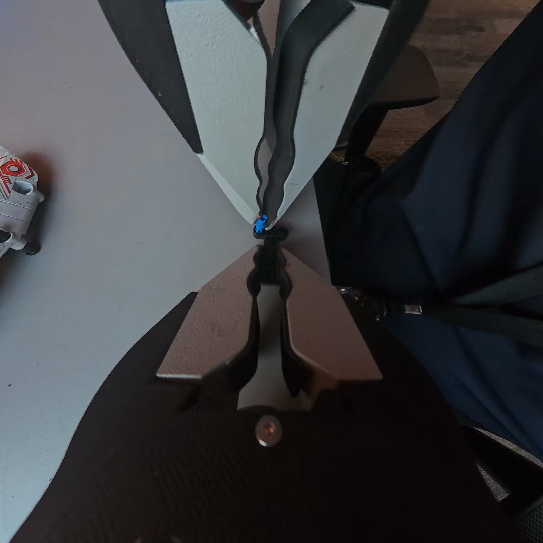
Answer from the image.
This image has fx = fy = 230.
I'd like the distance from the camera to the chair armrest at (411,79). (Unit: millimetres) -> approximately 320 millimetres
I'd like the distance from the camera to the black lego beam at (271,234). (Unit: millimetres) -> approximately 151 millimetres
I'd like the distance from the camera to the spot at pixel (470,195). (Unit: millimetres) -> approximately 184 millimetres
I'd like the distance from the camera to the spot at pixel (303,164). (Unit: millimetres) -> approximately 104 millimetres
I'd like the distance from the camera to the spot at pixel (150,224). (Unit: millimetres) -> approximately 151 millimetres
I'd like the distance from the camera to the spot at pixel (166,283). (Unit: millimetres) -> approximately 143 millimetres
